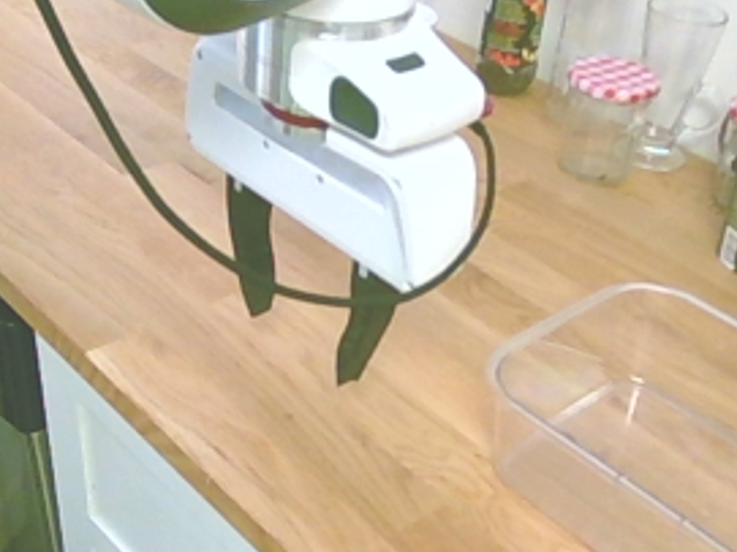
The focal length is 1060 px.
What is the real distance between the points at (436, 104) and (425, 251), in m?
0.071
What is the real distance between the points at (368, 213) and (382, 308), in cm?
7.2
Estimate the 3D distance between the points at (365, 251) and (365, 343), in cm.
7.4
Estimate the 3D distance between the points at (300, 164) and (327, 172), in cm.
2.2
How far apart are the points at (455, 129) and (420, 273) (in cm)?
7.2
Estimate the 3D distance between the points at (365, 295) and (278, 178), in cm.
8.1
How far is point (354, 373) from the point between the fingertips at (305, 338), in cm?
4.9
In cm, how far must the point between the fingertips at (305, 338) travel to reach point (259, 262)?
5.5
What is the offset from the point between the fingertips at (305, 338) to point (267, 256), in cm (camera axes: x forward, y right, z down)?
-0.2, -2.3, -5.0
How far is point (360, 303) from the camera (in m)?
0.586
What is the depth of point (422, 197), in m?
0.507
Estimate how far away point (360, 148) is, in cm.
51.3
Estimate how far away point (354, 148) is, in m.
0.516
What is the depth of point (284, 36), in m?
0.501
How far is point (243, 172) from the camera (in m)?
0.608
